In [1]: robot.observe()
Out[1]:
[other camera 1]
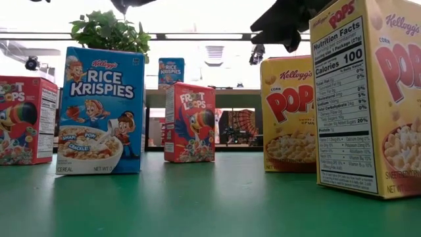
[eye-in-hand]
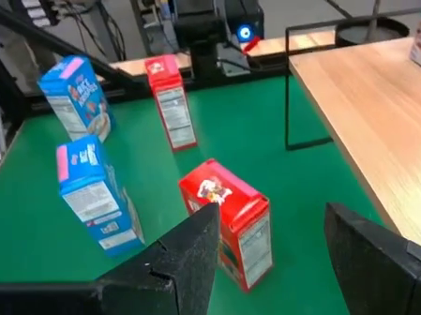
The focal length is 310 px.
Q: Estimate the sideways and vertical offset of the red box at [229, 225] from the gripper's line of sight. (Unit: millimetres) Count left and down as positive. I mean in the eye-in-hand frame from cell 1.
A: [28, 66]
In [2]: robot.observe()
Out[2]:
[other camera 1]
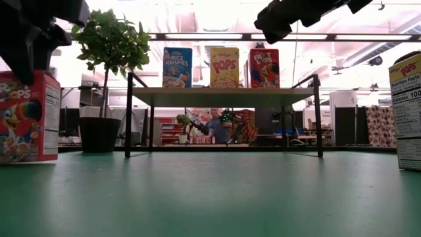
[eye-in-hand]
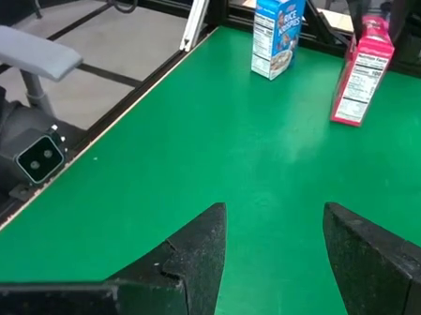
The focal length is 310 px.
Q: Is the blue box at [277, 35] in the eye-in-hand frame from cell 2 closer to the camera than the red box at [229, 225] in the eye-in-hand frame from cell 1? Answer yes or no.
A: no
